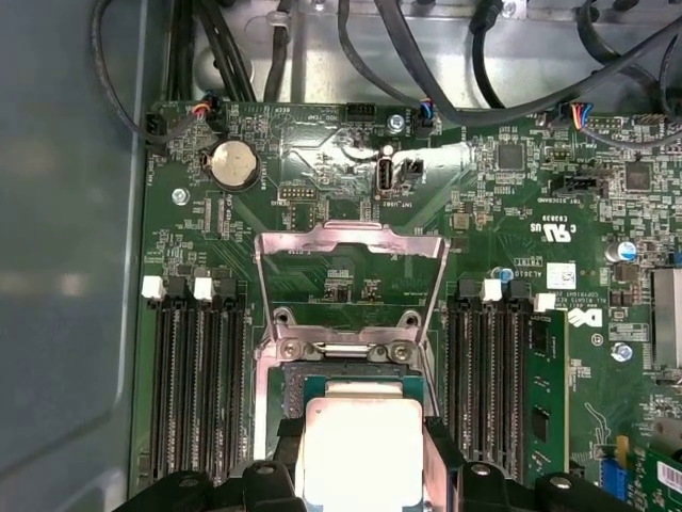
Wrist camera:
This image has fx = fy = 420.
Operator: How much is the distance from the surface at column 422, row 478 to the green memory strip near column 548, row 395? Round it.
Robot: 2 in
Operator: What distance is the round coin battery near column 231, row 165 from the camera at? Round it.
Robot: 7 in
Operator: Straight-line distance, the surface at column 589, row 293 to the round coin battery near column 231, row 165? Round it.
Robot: 7 in
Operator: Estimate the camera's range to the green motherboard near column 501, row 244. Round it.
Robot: 7 in
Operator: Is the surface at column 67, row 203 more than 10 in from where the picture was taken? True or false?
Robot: False
